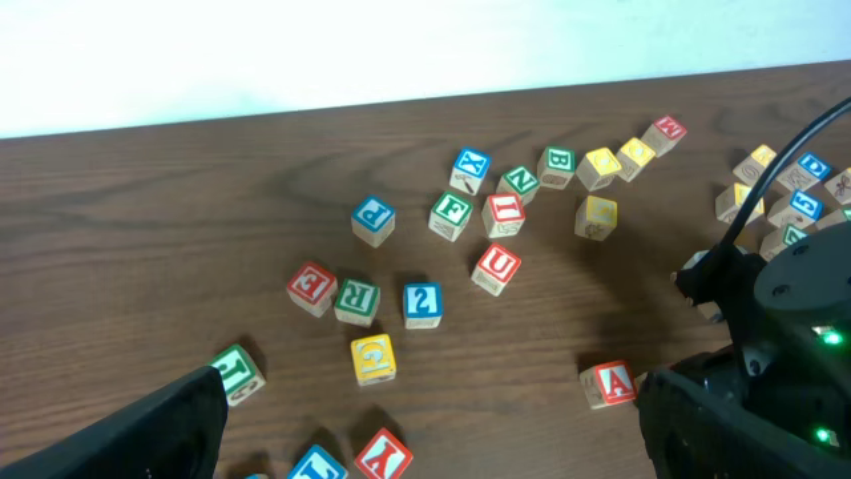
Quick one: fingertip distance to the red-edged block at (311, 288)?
0.272 m.

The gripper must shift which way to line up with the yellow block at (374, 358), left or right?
Left.

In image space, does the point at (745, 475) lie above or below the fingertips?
Below.

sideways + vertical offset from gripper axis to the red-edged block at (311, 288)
0.095 m left; 0.117 m down.

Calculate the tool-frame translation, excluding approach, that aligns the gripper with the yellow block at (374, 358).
0.041 m left; 0.154 m down.

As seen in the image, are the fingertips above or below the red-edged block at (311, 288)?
Below.

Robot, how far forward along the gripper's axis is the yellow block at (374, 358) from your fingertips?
0.185 m.

